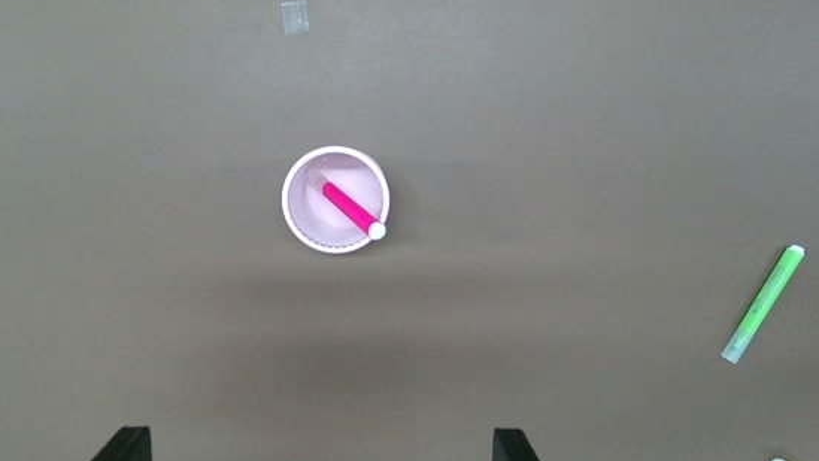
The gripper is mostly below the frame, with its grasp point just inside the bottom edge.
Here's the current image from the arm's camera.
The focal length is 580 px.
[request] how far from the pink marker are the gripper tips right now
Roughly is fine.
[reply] 37 cm.
